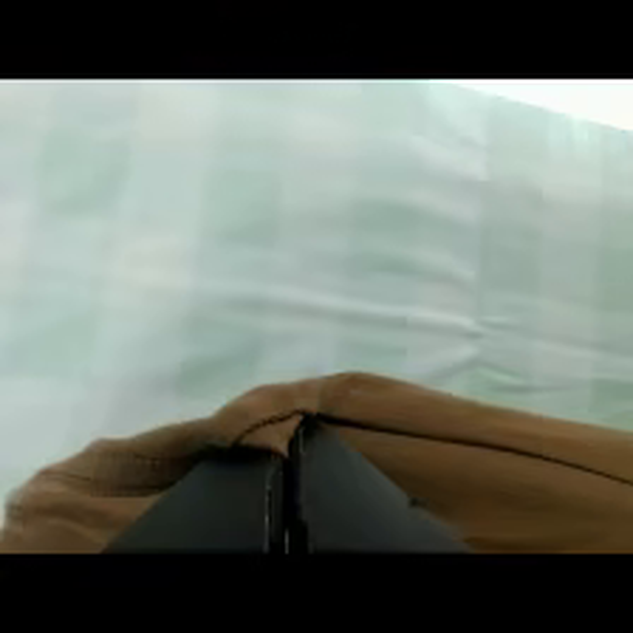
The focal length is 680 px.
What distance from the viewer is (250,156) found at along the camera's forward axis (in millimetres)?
348

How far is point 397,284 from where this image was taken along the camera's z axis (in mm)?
360

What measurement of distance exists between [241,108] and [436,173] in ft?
0.368

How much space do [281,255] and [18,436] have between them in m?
0.150

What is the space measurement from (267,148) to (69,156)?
98 mm

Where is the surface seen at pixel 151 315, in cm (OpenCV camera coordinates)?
(-6.9, -0.6, 32.4)

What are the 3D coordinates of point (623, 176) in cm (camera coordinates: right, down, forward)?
(19.7, -9.1, 40.8)

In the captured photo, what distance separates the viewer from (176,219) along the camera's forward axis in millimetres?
334

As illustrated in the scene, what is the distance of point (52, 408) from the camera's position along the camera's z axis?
30.6cm

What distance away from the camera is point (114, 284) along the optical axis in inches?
12.66

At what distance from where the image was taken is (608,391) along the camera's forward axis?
386mm

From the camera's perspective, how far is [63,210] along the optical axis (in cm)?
32.1

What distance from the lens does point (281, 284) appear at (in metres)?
0.343

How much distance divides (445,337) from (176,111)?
0.182 meters

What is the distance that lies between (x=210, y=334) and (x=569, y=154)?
239mm

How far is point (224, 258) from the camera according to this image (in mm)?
337

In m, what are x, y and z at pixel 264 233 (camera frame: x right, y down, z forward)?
(-0.016, -0.048, 0.345)

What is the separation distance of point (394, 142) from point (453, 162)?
0.036 m
